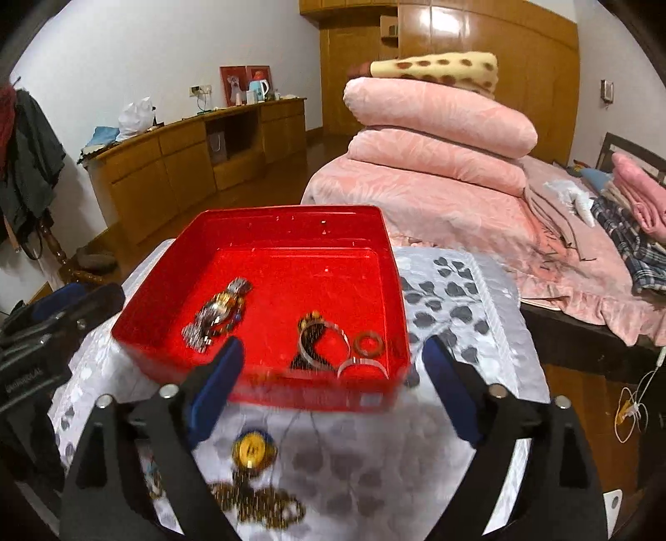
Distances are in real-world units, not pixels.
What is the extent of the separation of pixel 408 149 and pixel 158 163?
1.398 m

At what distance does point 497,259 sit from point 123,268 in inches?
69.84

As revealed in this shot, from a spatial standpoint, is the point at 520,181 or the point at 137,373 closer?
the point at 137,373

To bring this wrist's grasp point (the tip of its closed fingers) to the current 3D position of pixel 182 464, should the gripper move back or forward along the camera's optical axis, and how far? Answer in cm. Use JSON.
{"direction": "back", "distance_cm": 8.9}

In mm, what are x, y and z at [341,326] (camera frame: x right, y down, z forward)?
(7, 54, 255)

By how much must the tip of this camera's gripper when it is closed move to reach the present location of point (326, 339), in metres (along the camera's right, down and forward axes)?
(-0.009, 0.027, 0.113)

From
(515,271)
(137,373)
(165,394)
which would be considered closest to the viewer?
(165,394)

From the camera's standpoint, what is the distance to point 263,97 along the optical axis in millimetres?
1812

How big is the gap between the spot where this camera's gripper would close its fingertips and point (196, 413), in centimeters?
8.0

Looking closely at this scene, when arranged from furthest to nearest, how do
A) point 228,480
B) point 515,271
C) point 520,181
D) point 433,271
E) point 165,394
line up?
point 520,181, point 515,271, point 433,271, point 228,480, point 165,394

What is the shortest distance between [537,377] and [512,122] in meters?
0.738

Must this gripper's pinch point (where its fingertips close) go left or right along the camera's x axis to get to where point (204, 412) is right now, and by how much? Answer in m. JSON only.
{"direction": "left", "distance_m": 0.044}

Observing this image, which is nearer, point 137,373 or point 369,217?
point 137,373

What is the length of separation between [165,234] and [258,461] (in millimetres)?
1560

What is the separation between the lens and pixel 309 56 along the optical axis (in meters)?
2.647

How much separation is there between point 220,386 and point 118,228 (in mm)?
1707

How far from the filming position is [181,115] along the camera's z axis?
153.0 centimetres

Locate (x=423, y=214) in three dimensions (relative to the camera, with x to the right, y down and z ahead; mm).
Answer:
(229, -152, 619)

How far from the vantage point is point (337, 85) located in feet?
9.952

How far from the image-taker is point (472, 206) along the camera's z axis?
62.0 centimetres

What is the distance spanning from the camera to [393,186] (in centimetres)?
69.0

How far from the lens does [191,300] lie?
0.930 ft

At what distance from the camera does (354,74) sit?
696 millimetres

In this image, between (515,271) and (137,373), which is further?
(515,271)

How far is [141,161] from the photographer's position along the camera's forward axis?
1.061 metres

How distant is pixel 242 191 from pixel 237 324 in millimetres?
1725

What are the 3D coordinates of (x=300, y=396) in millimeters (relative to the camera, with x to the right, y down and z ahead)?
(-23, 86, 164)
